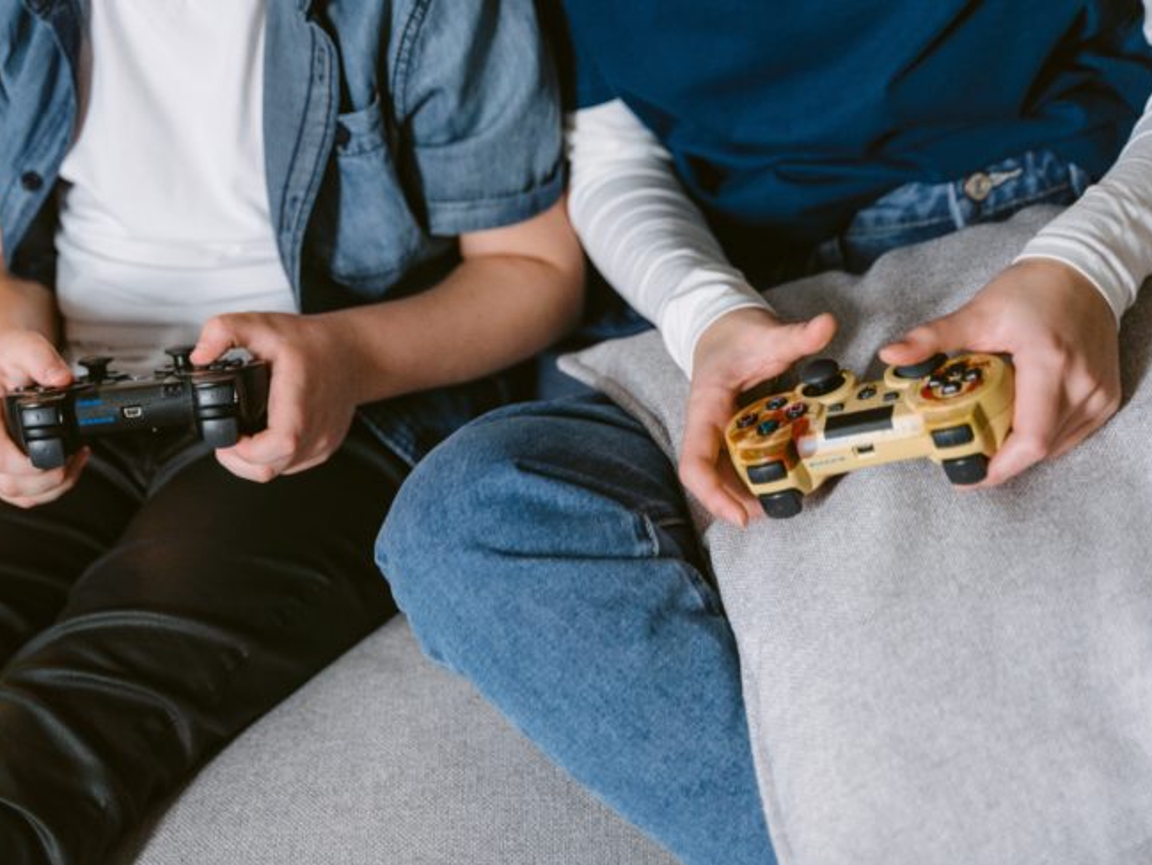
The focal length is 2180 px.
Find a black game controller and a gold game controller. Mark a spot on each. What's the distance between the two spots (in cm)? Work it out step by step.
Black game controller: at (139, 404), depth ≈ 126.5 cm
Gold game controller: at (870, 425), depth ≈ 113.9 cm
Difference across the image ≈ 40.7 cm
Depth difference = 126.5 - 113.9 = 12.6 cm
Total distance = √(difference across the image² + depth difference²) = √(40.7² + 12.6²) = 42.6 cm
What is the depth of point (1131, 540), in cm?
113.6
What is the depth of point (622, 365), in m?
1.356
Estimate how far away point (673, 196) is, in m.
1.450
